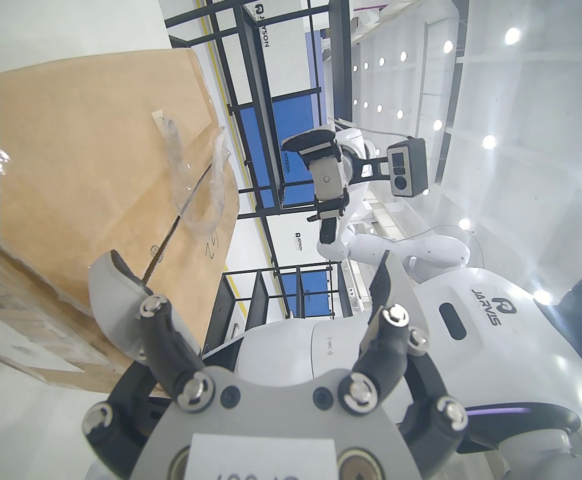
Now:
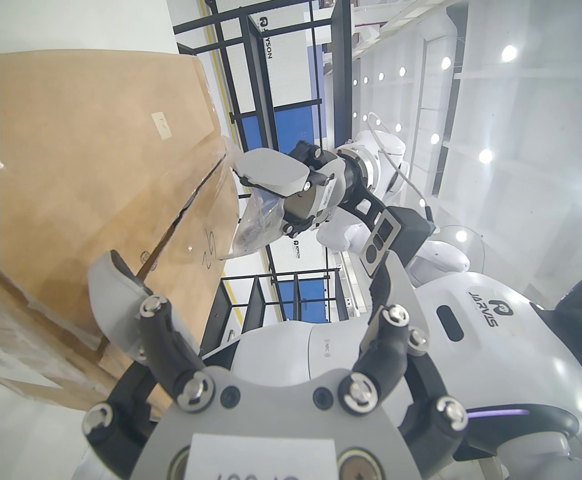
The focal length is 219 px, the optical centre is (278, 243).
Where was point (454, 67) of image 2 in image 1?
[457, 51]
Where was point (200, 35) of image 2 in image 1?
[194, 27]
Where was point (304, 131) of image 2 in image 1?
[303, 121]
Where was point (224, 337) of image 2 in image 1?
[228, 331]
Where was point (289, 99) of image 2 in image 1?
[288, 88]
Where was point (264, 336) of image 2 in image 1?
[267, 334]
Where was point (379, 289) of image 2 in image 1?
on the gripper
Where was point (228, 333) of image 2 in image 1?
[233, 327]
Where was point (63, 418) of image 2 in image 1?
[71, 426]
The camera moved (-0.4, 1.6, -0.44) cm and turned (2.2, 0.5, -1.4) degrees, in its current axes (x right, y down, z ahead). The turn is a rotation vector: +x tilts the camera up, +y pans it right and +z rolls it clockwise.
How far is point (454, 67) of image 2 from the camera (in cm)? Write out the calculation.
In image 1: (457, 51)
Lens distortion: too large to triangulate
Depth by eye ~ 373.1 cm
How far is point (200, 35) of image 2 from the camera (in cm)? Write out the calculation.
In image 1: (194, 27)
Lens distortion: too large to triangulate
Depth by eye ~ 200.0 cm
